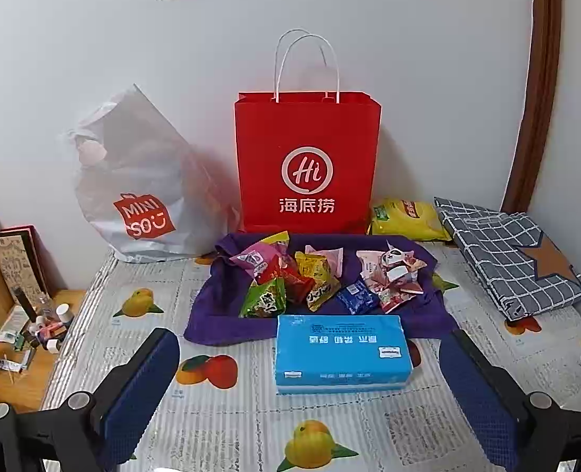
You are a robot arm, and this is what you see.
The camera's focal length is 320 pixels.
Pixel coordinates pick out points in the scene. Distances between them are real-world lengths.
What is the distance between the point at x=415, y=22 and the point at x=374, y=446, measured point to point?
It's about 703 millimetres.
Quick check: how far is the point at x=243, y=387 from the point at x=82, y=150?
~395 millimetres
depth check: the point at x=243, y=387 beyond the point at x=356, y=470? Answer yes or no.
yes
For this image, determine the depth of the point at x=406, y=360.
Roughly 328 millimetres.
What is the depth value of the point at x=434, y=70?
The depth is 559 millimetres.
